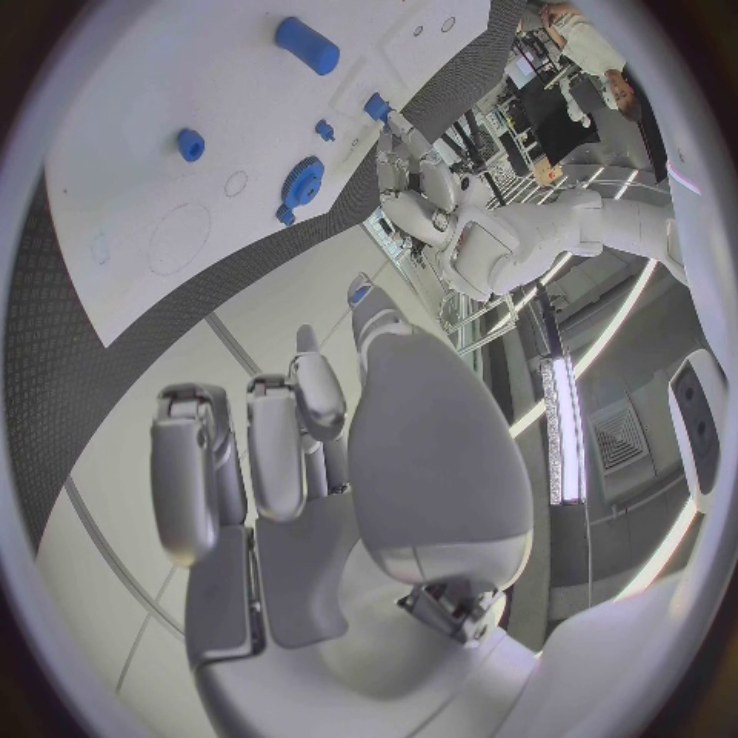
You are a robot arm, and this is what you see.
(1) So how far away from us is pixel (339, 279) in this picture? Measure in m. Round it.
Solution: 1.07 metres
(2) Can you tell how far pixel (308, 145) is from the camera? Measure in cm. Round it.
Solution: 17 centimetres
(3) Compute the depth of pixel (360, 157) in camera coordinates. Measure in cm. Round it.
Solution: 28 centimetres
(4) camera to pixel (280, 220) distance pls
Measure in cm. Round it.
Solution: 24 centimetres
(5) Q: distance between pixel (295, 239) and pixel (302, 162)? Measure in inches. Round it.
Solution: 8 inches
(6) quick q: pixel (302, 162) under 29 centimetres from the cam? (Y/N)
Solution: Y
